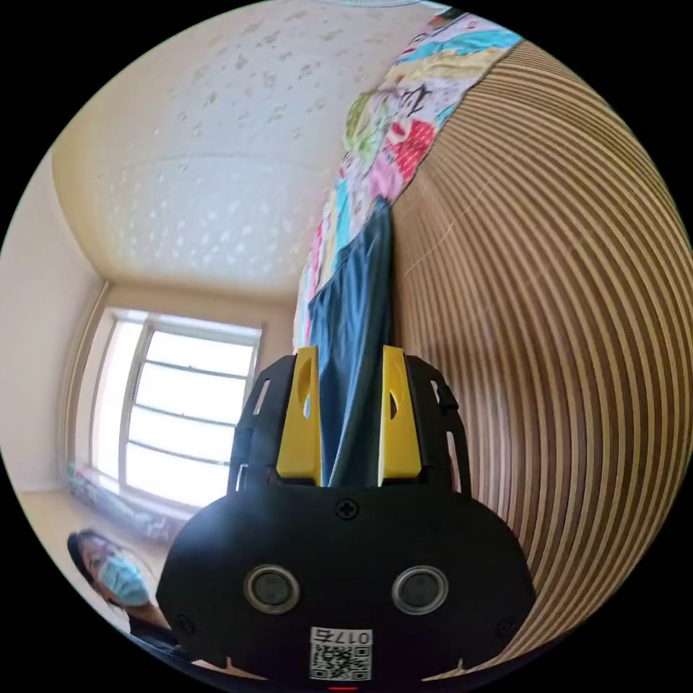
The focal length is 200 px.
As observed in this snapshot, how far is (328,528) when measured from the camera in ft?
0.131

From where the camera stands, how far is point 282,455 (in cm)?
6.4

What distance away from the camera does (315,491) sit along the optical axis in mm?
49

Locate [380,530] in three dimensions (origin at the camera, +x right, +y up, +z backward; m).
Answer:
(0.008, -0.044, -0.039)

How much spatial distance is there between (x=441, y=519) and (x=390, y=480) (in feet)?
0.073

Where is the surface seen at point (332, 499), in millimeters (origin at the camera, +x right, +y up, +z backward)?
(-4, -39, -46)

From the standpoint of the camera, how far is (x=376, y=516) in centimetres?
4.2

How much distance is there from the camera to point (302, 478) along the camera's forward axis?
0.059 metres

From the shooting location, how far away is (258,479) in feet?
0.183

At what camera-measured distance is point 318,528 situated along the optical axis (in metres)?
0.040

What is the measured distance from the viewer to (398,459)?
0.206 feet

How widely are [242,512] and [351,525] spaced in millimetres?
30

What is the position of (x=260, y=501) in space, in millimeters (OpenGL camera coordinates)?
(-24, -40, -44)

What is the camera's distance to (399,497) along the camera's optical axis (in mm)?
46
